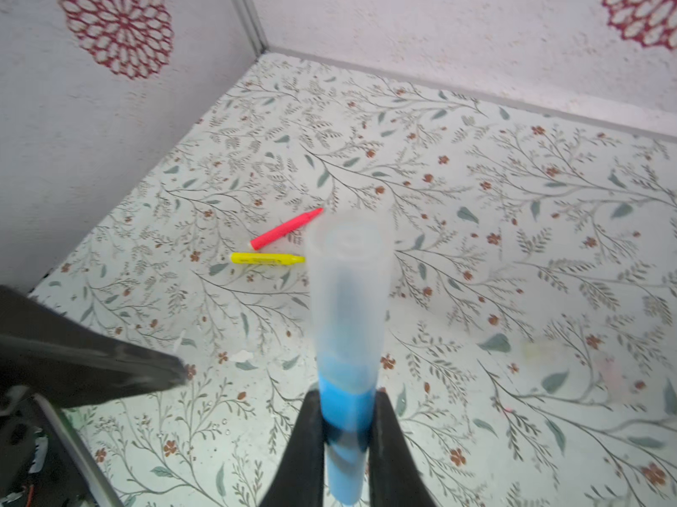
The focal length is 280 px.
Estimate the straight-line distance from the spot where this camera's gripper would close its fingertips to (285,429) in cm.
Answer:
27.3

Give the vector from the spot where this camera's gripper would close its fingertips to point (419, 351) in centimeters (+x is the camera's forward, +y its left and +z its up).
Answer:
(23.1, -9.2, -5.8)

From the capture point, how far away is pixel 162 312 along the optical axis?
425 mm

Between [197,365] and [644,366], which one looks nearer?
[644,366]

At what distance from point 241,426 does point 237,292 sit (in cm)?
15.9

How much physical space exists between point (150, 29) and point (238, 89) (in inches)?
6.76

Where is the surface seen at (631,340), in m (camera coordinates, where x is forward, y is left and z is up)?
(0.285, -0.303, -0.084)

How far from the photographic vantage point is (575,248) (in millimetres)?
335

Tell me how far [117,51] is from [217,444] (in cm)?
63.5

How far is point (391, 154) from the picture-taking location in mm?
457

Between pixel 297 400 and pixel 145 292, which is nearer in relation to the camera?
pixel 297 400

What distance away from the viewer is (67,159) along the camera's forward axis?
52.5 cm

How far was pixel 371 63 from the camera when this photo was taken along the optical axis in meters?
0.581

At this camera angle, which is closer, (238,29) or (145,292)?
(145,292)

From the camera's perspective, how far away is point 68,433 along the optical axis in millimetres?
376

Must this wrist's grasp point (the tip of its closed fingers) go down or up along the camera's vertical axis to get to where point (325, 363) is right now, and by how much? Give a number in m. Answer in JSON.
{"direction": "up", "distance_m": 0.023}

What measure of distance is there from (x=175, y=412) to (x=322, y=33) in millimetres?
689

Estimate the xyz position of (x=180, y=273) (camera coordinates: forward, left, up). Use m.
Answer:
(0.448, 0.244, -0.028)

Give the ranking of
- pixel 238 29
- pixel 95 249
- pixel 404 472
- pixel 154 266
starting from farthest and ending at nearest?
pixel 238 29, pixel 95 249, pixel 154 266, pixel 404 472

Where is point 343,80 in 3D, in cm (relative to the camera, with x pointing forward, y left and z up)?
(56.4, -1.1, 32.8)

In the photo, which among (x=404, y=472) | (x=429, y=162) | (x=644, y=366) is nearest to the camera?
(x=404, y=472)

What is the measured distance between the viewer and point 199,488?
319mm

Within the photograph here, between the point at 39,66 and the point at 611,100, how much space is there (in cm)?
88.0

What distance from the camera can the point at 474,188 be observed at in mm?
399

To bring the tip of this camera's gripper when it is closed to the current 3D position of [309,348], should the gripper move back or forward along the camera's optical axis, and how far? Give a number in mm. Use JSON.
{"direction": "forward", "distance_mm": 260}

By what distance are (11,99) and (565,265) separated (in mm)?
815

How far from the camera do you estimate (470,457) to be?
0.277m
